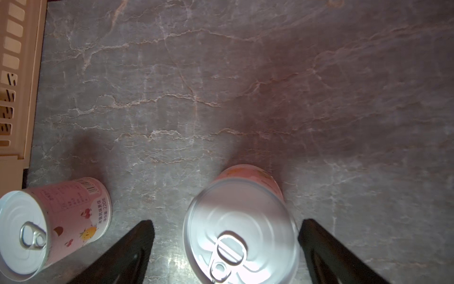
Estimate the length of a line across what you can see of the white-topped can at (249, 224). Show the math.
Real size ≈ 7.3 cm
Opposite edges: (184, 224), (295, 224)
Size in pixels = 295 − 184 = 111 px
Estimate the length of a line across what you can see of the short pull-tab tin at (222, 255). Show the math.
Real size ≈ 2.0 cm
Opposite edges: (213, 250), (241, 266)
Size in pixels = √((241 − 213)² + (266 − 250)²) = 32 px
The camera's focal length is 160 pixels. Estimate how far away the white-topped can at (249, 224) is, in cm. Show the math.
Distance from the camera = focal length × real size ÷ size in pixels = 160 × 7.3 ÷ 111 = 10.5 cm
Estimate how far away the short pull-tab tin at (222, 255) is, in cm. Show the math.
Distance from the camera = focal length × real size ÷ size in pixels = 160 × 2.0 ÷ 32 = 10.0 cm
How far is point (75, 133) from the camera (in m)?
0.21
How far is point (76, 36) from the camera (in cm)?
22.2
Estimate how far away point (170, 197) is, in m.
0.18
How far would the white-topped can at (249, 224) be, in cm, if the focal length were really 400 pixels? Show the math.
Distance from the camera = focal length × real size ÷ size in pixels = 400 × 7.3 ÷ 111 = 26.3 cm
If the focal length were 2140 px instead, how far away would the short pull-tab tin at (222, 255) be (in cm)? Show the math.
Distance from the camera = focal length × real size ÷ size in pixels = 2140 × 2.0 ÷ 32 = 133.8 cm
